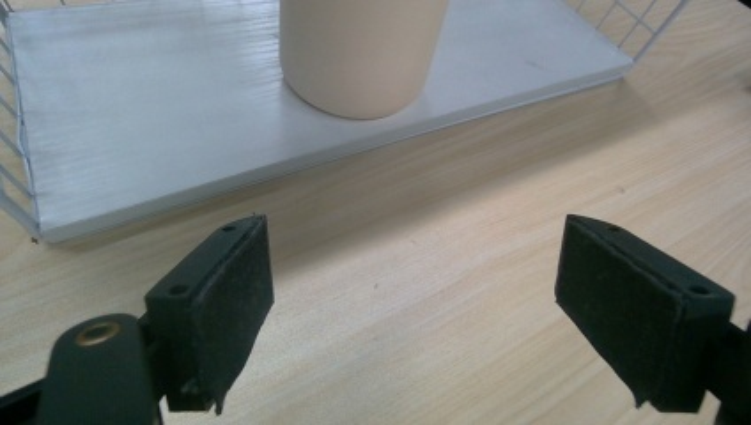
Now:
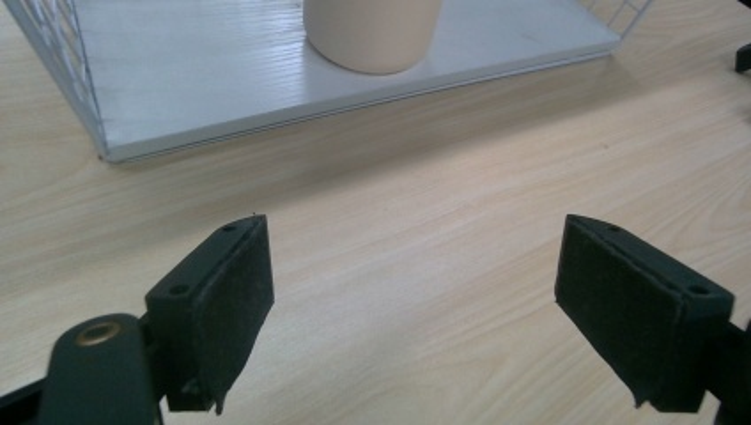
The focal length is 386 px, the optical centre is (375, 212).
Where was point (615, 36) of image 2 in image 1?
[627, 58]
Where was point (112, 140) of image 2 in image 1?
[47, 221]
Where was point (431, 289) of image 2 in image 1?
[430, 387]
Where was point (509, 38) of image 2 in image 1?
[512, 66]
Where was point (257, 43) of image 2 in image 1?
[227, 85]
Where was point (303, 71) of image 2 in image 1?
[280, 119]
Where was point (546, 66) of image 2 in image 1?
[553, 96]
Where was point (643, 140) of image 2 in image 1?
[662, 180]
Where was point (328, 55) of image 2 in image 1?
[308, 99]
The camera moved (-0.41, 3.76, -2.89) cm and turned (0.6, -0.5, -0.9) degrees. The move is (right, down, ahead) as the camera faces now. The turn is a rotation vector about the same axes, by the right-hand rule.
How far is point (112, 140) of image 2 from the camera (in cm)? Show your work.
In image 1: (47, 221)
Lens distortion: small
Corrected for the turn = (47, 221) rotated by (-0.6, 0.5, 0.9) degrees = (53, 220)
Shift in y = 220 − 140 = 80 px
Pixels from centre = 220 − 212 = 8 px
Depth = (focal length × move down − pixels from centre × move ahead) / shift = (386 × 3.76 − 8 × (-2.89)) / 80 = (1451.36 − (-23.12)) / 80 = 1474.48 / 80 = 18.4 cm
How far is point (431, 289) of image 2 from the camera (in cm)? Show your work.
In image 1: (430, 387)
Lens distortion: small
Corrected for the turn = (430, 387) rotated by (-0.6, 0.5, 0.9) degrees = (431, 393)
Shift in y = 393 − 289 = 104 px
Pixels from centre = 393 − 212 = 181 px
Depth = (focal length × move down − pixels from centre × move ahead) / shift = (386 × 3.76 − 181 × (-2.89)) / 104 = (1451.36 − (-523.09)) / 104 = 1974.45 / 104 = 19.0 cm
